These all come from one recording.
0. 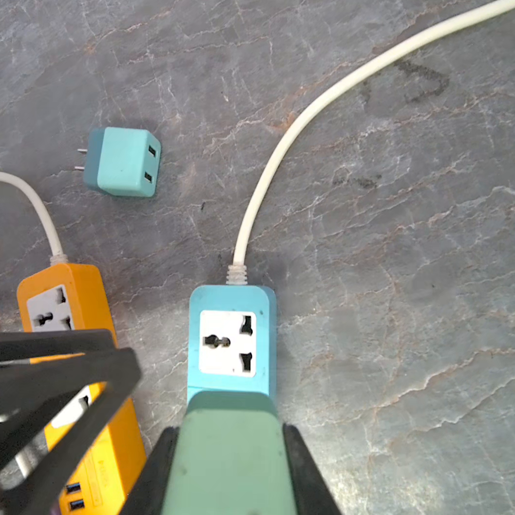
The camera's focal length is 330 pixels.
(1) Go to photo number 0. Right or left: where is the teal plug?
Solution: Left
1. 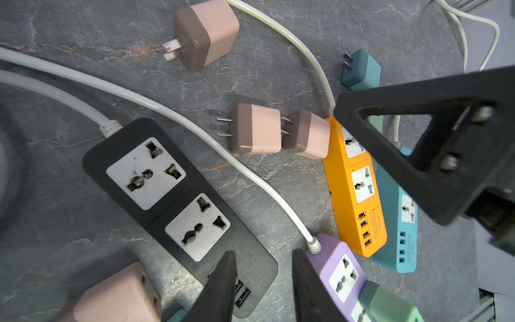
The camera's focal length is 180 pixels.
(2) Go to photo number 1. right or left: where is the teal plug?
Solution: Right
